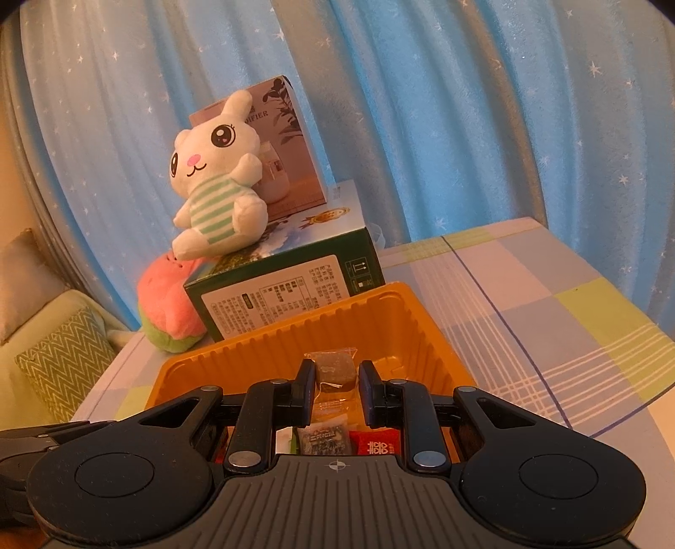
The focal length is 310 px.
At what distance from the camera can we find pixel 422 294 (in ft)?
1.289

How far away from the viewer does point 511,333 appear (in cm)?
28.2

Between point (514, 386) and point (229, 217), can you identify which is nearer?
point (514, 386)

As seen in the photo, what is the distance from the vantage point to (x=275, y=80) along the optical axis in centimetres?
32.6

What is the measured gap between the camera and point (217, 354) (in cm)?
30.3

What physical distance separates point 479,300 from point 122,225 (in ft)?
3.580

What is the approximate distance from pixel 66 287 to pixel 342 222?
1.426m

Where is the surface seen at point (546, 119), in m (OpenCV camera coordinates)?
(0.376, -0.310, 0.410)

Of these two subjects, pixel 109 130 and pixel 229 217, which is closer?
pixel 229 217

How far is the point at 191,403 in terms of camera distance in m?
0.083

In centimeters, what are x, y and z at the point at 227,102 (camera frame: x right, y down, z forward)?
(-13.2, -22.9, 31.5)

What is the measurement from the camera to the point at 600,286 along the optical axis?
0.278 m

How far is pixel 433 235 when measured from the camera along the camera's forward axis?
0.631 m

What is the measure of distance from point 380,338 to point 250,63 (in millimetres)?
594

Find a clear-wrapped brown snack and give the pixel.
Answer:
(333, 367)

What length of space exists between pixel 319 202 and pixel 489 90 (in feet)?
1.111

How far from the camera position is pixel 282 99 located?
339mm

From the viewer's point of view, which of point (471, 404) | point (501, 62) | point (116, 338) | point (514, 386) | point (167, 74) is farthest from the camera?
point (116, 338)

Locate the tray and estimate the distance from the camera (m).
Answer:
(379, 312), 0.300 m
